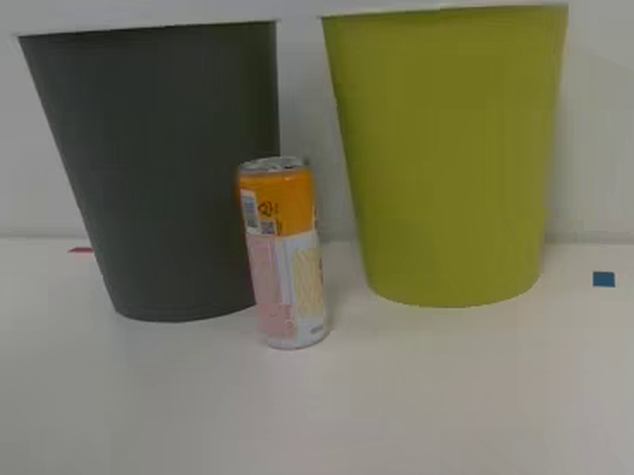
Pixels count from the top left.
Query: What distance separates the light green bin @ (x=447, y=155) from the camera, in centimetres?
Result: 50.4 centimetres
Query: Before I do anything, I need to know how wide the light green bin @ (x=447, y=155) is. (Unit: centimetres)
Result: 17.2 centimetres
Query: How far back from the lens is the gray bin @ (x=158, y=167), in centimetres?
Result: 50.2 centimetres
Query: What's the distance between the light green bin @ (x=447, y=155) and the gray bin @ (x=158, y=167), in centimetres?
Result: 21.6 centimetres
